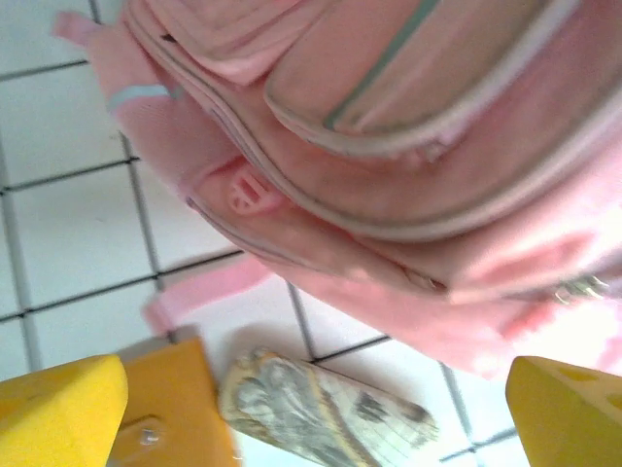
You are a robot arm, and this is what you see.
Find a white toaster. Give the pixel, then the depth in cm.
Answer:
I don't see a white toaster.
Is there a patterned pouch in view?
Answer:
Yes.
